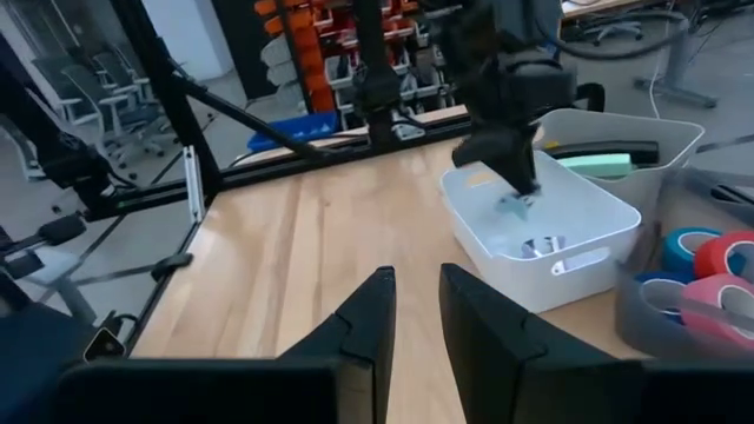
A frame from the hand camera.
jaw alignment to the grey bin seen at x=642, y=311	right: 204 mm, down: 126 mm
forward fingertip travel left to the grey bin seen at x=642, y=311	165 mm
